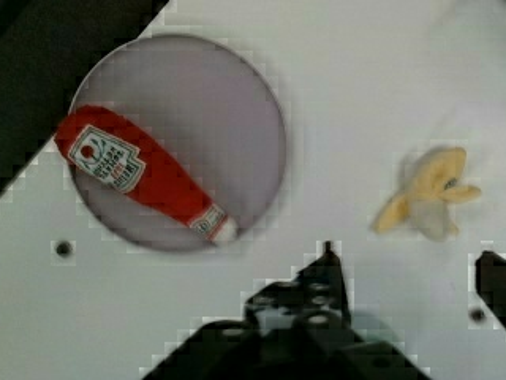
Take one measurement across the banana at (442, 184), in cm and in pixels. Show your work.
Real size ≈ 10.7 cm
Edge pixels: (414, 228), (465, 150)
Apparent size = √((465 - 414)² + (228 - 150)²) = 93 px
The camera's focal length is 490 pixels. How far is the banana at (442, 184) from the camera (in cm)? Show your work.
Depth = focal length × real size / apparent size = 490 × 10.7 / 93 = 56.4 cm
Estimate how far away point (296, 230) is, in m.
0.558
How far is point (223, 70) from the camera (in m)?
0.559
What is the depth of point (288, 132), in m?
0.564
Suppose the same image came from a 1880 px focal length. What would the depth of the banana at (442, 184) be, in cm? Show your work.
Depth = focal length × real size / apparent size = 1880 × 10.7 / 93 = 216.3 cm
